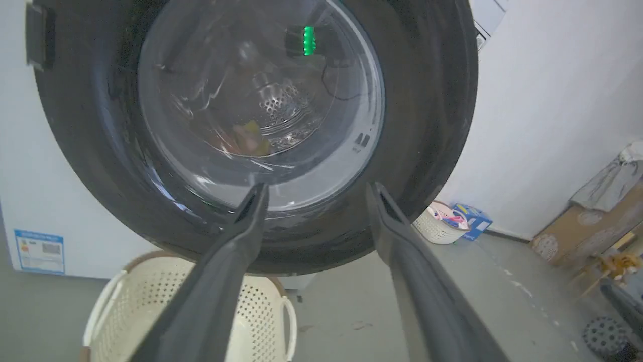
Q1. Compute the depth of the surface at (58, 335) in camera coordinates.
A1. 0.409 m, roughly.

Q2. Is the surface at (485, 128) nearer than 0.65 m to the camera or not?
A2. No.

